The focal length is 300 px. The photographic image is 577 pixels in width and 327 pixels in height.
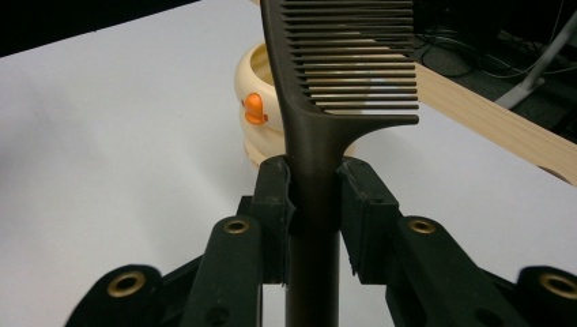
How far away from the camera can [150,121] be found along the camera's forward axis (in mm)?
319

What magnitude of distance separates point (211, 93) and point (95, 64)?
173 millimetres

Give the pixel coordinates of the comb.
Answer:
(340, 75)

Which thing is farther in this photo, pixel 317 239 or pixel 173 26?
pixel 173 26

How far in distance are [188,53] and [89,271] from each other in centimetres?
29.8

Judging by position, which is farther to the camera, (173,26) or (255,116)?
(173,26)

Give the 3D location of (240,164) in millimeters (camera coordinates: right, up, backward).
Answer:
(-45, -1, -281)

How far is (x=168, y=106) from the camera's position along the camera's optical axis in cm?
33.5

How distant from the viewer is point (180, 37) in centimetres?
43.3

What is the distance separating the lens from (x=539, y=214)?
244 mm

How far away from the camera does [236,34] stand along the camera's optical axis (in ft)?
1.444

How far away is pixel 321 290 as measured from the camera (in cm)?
8.8

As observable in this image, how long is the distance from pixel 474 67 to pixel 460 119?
4.749ft

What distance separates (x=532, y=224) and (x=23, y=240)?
408 mm

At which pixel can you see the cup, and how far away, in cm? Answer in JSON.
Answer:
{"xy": [263, 115], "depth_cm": 19.8}

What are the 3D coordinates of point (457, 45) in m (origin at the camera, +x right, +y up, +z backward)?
(0.939, 0.648, -1.624)

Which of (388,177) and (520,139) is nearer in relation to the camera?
(388,177)

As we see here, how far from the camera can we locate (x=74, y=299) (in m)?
0.204

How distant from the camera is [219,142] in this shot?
0.981 feet
